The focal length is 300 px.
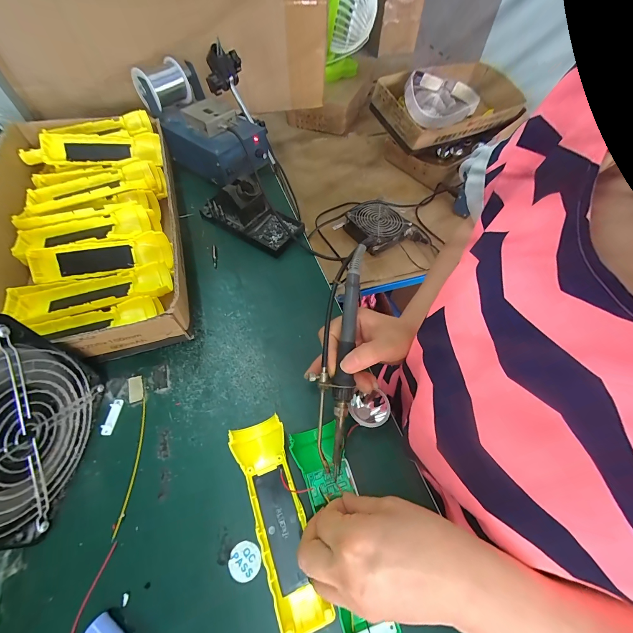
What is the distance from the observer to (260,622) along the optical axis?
0.792ft

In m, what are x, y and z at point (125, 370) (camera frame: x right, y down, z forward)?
(-0.226, 0.065, 0.352)

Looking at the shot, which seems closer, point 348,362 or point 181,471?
point 348,362

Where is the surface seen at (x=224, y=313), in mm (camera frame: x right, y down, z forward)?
(-123, -4, 398)

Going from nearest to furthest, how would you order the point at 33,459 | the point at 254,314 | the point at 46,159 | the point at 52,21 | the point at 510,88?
the point at 33,459 < the point at 254,314 < the point at 46,159 < the point at 52,21 < the point at 510,88

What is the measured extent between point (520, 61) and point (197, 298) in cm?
125.9

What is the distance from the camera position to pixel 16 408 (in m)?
0.232

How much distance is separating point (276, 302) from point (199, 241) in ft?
0.556

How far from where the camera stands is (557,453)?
163mm

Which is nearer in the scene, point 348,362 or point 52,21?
point 348,362

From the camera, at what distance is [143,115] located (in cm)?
50.8

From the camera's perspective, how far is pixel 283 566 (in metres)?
0.254

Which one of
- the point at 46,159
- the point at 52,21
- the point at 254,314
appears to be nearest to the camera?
the point at 254,314

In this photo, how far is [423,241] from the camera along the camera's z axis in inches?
29.26

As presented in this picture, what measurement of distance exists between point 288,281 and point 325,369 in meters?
0.199

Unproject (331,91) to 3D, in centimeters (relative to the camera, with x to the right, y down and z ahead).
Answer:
(5.1, -77.7, 102.6)

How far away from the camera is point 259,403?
0.335m

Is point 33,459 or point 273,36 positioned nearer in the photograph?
point 33,459

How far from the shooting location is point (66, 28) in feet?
1.829

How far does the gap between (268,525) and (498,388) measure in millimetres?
226

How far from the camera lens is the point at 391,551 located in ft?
0.584

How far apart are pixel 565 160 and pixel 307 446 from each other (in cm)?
31.7

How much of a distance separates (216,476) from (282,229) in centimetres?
35.8
